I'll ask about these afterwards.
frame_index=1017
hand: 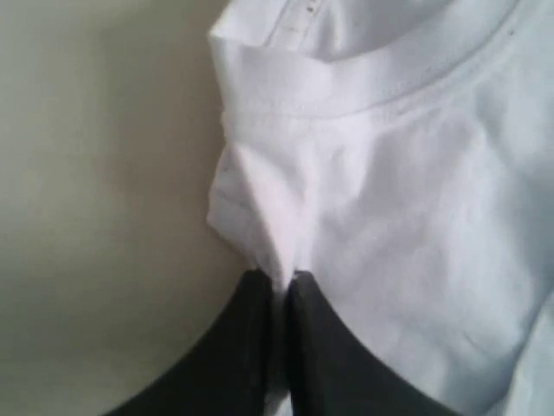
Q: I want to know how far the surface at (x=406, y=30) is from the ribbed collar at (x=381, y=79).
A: about 2 cm
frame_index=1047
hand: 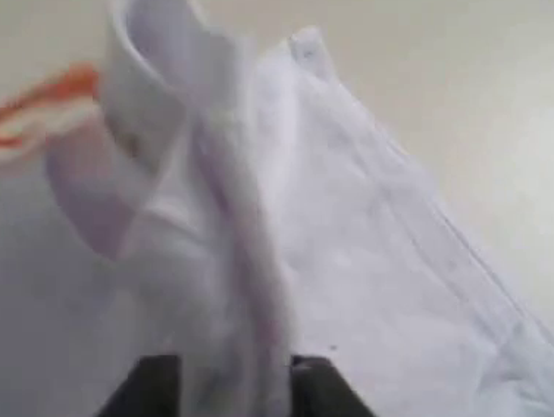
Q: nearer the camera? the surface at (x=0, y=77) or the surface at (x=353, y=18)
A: the surface at (x=0, y=77)
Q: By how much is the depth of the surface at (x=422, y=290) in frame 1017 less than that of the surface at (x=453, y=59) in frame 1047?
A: 27 cm
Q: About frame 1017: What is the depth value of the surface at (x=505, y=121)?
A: about 16 cm
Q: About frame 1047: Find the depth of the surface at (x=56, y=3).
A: about 37 cm
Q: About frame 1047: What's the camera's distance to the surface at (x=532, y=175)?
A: about 39 cm
